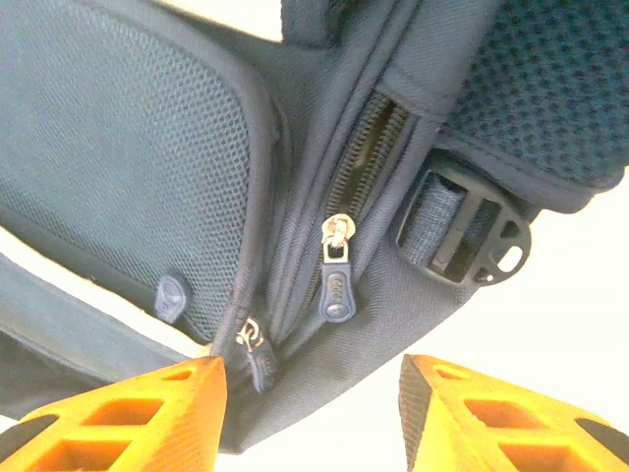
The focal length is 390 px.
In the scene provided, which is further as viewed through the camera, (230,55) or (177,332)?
(177,332)

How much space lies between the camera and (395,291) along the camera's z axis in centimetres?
12.2

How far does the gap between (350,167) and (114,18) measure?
0.240 ft

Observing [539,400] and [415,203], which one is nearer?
[539,400]

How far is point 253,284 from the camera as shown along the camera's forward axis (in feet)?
0.402

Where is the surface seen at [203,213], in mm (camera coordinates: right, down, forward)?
(-32, -6, 114)

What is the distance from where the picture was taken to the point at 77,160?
12.6 cm

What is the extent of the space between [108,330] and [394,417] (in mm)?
139

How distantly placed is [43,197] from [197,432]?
0.375 feet

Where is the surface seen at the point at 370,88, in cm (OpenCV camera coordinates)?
(1.4, -3.6, 9.7)

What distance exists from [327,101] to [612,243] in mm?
106

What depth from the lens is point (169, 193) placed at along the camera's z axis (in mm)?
116

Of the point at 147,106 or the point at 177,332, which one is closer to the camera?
the point at 147,106

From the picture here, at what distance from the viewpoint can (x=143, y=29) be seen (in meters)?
0.098

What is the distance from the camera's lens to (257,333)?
0.133 meters

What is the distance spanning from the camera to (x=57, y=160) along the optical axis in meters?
0.130

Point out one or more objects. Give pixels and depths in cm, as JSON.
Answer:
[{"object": "black strap buckle", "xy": [467, 236], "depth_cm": 10.7}]

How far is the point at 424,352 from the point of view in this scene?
0.172 meters
